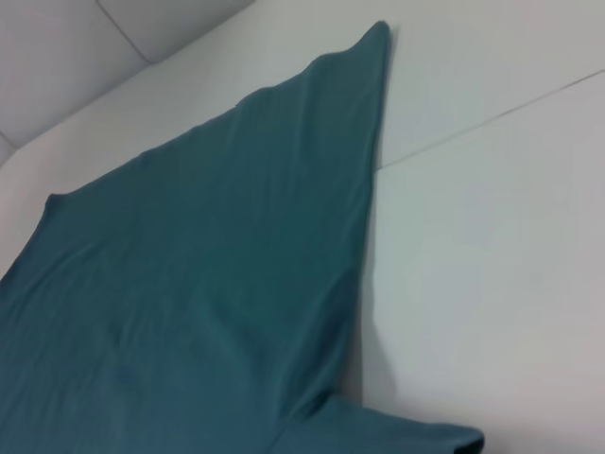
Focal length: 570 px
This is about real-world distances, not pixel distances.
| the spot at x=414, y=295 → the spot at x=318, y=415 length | 8.5 cm |
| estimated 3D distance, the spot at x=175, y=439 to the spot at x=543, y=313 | 22.5 cm |
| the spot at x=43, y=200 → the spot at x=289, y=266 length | 64.8 cm |
